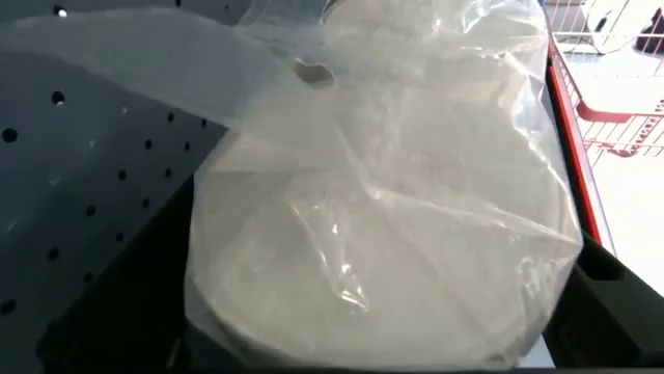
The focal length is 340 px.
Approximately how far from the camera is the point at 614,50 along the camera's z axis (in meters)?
1.944

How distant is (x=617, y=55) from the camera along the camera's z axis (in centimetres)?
193.2

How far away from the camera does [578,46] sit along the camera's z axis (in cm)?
199.8
